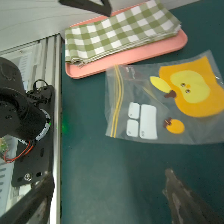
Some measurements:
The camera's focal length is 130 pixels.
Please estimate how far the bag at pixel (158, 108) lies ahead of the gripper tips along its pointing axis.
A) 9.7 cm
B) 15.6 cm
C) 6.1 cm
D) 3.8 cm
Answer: B) 15.6 cm
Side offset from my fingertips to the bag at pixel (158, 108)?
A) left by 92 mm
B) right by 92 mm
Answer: B) right by 92 mm
